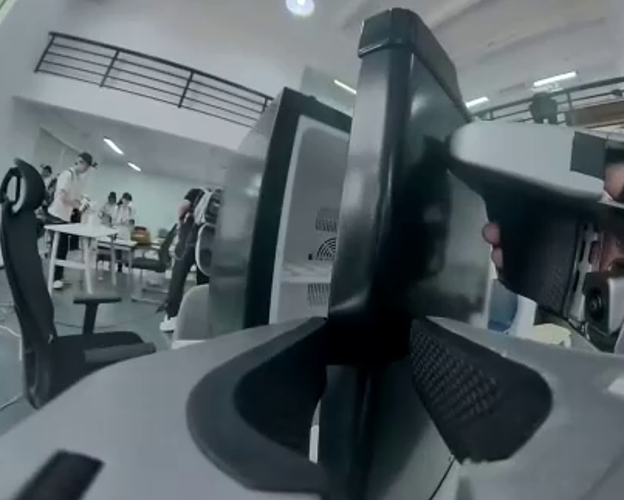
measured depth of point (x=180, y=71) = 356.2 cm
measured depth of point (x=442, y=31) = 343.4 cm
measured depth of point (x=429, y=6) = 298.2 cm
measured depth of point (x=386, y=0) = 319.1 cm
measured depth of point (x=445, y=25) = 324.4 cm
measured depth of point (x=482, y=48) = 338.6 cm
